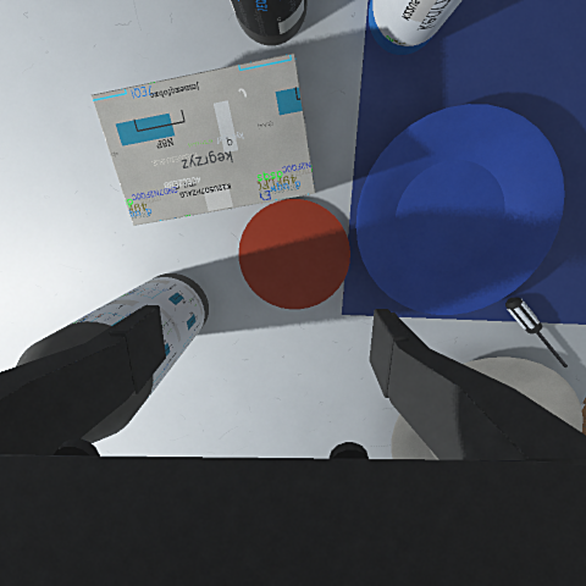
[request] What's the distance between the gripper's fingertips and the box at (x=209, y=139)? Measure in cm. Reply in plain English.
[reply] Right now, the box is 14.7 centimetres from the gripper tips.
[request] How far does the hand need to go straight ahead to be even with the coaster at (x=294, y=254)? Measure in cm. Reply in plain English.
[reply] The approach-axis offset between the TCP and the coaster is 17.2 centimetres.
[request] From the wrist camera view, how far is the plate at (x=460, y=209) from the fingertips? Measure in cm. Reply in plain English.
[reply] The distance separating the plate at (x=460, y=209) from the fingertips is 22.8 centimetres.
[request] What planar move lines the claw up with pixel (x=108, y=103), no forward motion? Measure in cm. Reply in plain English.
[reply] Relative to where the gripper currently aims, pixel (x=108, y=103) lies 10.5 centimetres left and 10.0 centimetres up.
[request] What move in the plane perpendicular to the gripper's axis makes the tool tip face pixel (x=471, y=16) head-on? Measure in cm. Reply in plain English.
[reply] The gripper is lined up with pixel (x=471, y=16) once it moves 13.8 centimetres right and 16.9 centimetres up.
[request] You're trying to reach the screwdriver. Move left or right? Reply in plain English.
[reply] Measured against the claw, the screwdriver lies right.
